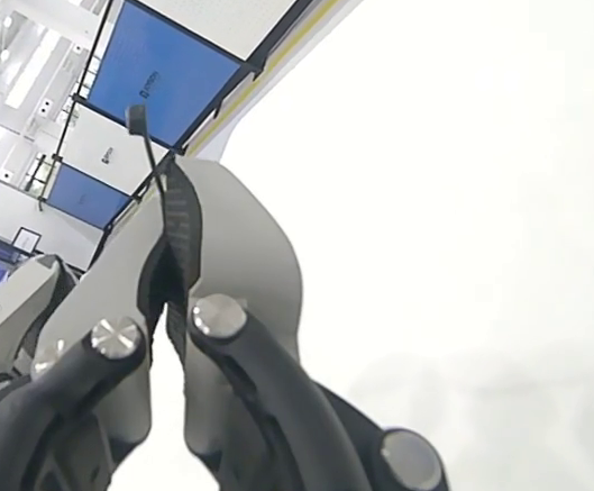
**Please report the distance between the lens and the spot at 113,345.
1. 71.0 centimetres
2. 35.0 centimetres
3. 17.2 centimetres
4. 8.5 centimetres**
4. 8.5 centimetres

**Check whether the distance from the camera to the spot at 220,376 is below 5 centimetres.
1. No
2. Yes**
1. No

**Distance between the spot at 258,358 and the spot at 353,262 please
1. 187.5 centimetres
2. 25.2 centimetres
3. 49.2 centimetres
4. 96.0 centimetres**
2. 25.2 centimetres

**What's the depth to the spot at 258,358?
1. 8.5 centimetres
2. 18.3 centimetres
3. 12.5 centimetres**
1. 8.5 centimetres

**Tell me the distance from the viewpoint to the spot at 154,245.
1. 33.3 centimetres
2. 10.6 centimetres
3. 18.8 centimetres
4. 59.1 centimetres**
2. 10.6 centimetres

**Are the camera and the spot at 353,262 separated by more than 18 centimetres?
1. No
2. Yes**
2. Yes

